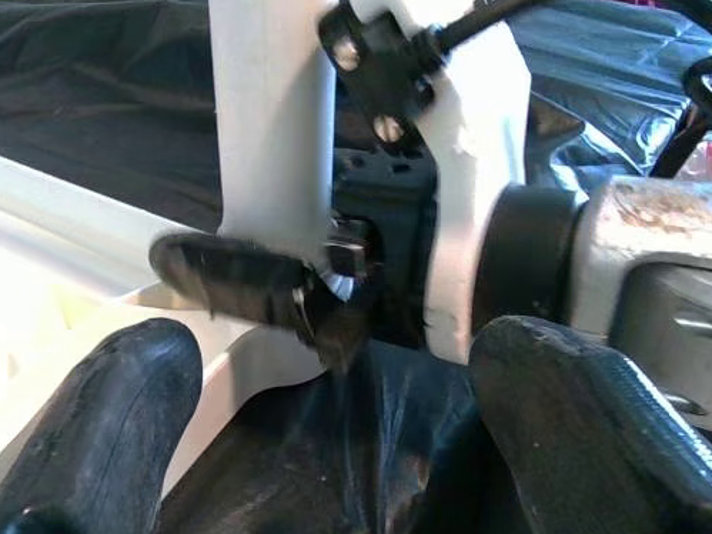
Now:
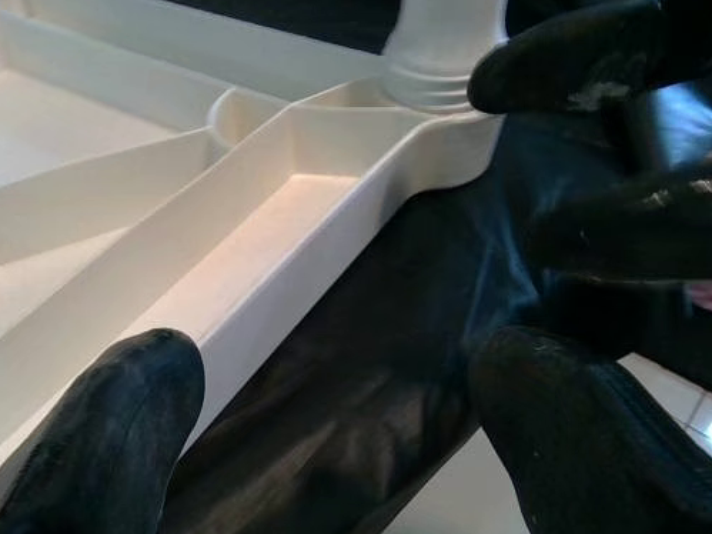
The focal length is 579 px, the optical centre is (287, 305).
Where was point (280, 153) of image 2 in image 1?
hidden
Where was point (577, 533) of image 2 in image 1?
on the gripper
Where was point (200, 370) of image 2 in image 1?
on the gripper
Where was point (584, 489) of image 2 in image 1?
on the gripper
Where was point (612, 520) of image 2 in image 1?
on the gripper
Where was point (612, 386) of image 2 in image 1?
on the gripper
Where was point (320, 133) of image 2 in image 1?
hidden
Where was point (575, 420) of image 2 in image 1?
on the gripper
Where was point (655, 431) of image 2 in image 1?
on the gripper
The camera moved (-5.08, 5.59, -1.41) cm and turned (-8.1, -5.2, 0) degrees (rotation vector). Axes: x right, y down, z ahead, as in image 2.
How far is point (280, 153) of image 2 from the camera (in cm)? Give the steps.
Same point in image 1: hidden, so can't triangulate
Depth ≈ 21.8 cm
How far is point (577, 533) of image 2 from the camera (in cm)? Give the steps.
Same point in image 1: it moves with the camera, so can't triangulate
Depth ≈ 7.3 cm
